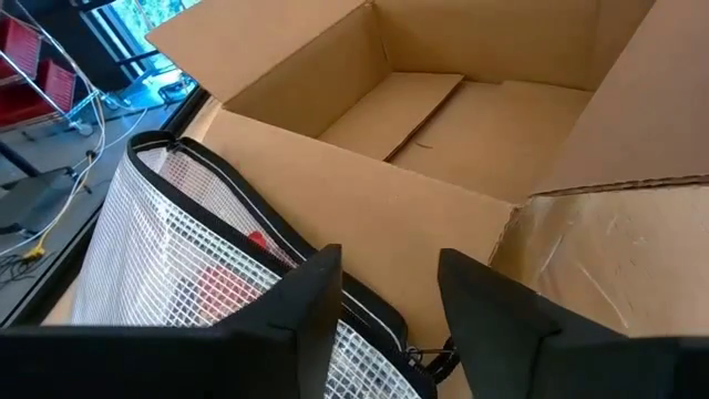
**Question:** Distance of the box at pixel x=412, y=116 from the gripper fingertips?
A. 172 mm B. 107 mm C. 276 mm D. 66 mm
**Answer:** C.

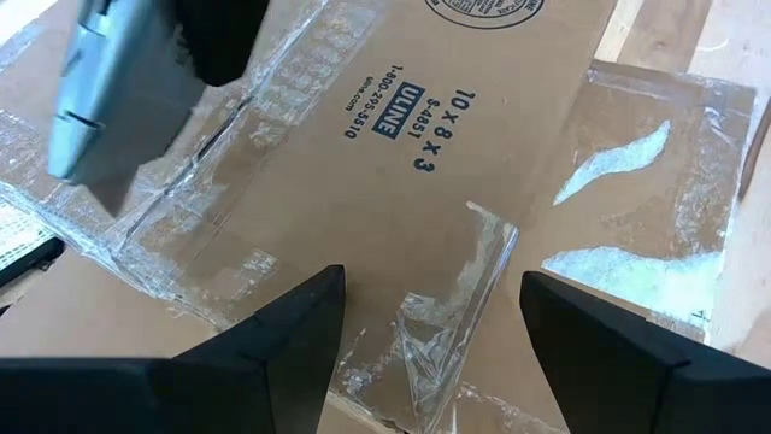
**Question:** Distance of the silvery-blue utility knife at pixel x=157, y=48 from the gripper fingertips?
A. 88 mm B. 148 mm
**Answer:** A.

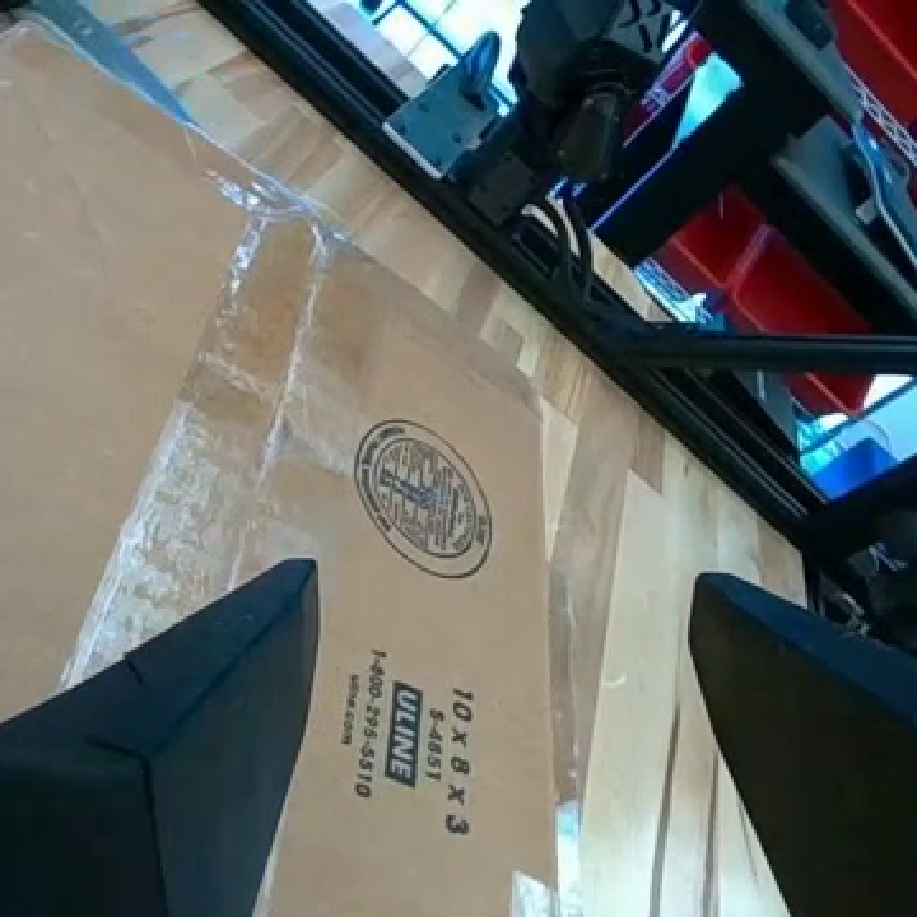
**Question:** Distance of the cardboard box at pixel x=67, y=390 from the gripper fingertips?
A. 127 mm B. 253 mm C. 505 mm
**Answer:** A.

